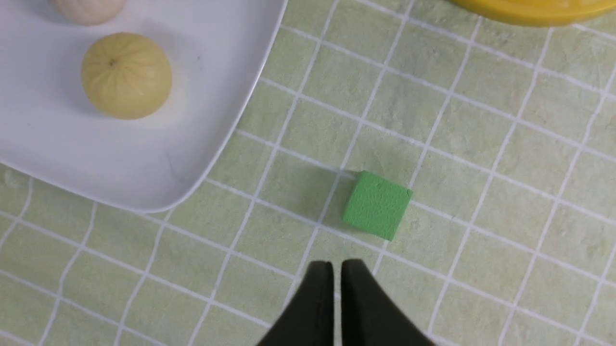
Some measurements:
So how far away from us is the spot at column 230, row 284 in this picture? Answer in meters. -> 0.305 meters from the camera.
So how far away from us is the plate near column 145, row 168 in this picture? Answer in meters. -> 0.303 meters from the camera.
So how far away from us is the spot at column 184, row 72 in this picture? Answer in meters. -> 0.304 meters from the camera.
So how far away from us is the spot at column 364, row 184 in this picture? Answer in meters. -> 0.271 meters from the camera.
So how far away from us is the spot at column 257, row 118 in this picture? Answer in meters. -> 0.309 meters from the camera.
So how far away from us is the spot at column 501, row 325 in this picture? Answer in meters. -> 0.301 meters from the camera.
